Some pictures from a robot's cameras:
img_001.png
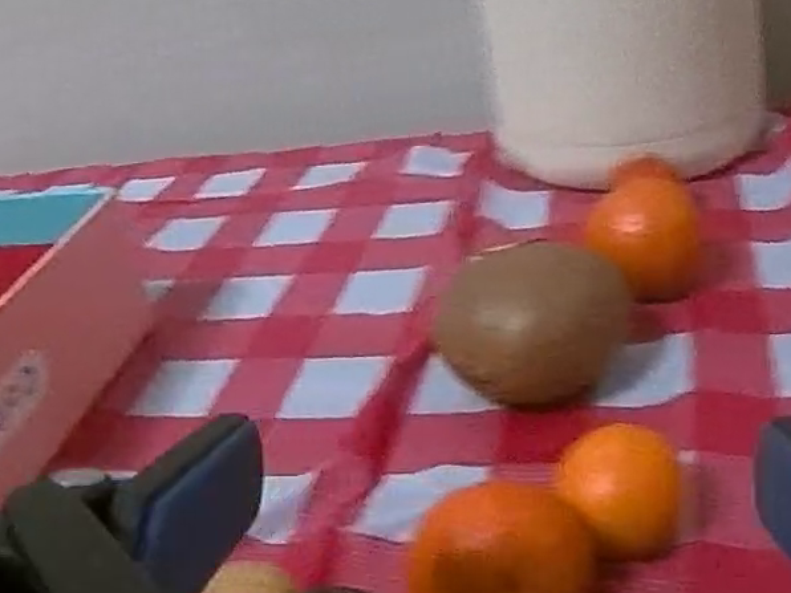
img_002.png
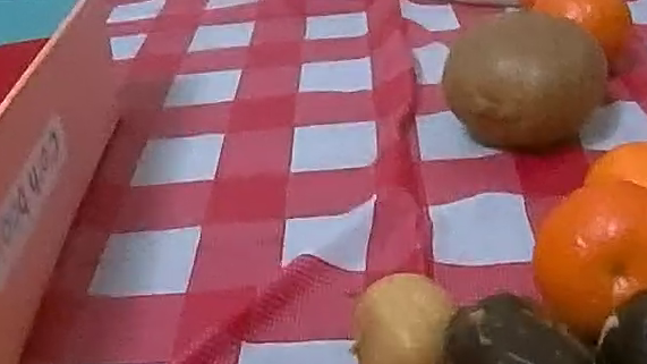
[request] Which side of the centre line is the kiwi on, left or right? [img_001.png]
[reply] right
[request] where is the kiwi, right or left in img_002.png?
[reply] right
